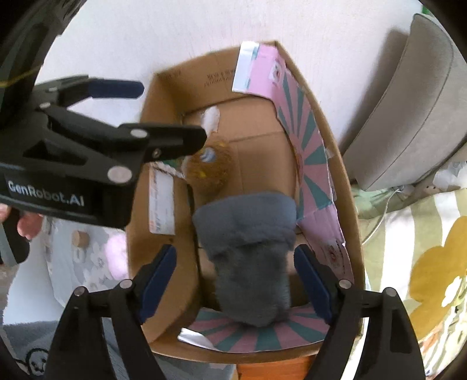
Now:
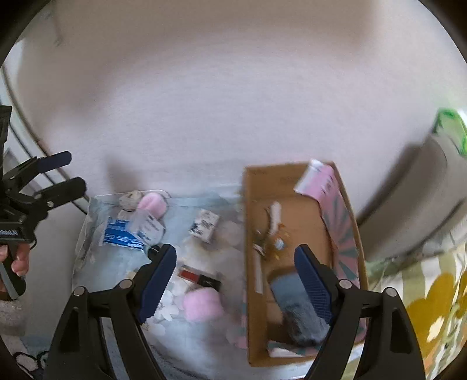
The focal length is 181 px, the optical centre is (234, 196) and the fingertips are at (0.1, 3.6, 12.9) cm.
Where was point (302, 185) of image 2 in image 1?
[240, 80]
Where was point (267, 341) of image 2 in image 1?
[198, 309]
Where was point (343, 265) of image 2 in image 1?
[310, 181]
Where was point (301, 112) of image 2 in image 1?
out of view
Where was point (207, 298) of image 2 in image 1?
[121, 247]
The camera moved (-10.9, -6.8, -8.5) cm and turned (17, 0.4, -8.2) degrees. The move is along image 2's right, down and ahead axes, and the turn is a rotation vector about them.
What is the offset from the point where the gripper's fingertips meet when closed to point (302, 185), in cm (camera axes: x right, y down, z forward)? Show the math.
Match in image 1: (240, 80)
Lens distortion: noticeable, but triangulation still works here
Corrected for the turn = (240, 80) rotated by (-17, -0.4, 8.2) degrees = (249, 147)
Parallax in x = 249 - 302 = -53 px
Pixels from centre = 249 - 234 = 15 px
Depth = (focal length × move right - pixels from centre × move ahead) / parallax = (181 × (-10.9) - 15 × (-8.5)) / (-53) = (-1972.9 - (-127.5)) / (-53) = -1845.4 / (-53) = 34.8 cm
Right of the camera ≈ 13.8 cm
Down from the camera ≈ -2.4 cm
Offset = (right, down, depth) - fingertips = (13.8, -2.4, 34.8) - (0.1, 3.6, 12.9) = (13.7, -6.0, 21.9) cm
If I closed now, would that point be between the fingertips? no
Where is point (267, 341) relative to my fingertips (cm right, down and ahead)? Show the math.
Match in image 1: (198, 309)
Lens distortion: too large to triangulate
Depth ≈ 21.3 cm
Right of the camera ≈ 5.3 cm
Down from the camera ≈ 22.9 cm
Offset = (right, down, depth) - fingertips = (5.3, 22.9, 21.3) - (0.1, 3.6, 12.9) = (5.2, 19.3, 8.4) cm
If I closed now, would that point be between the fingertips? no
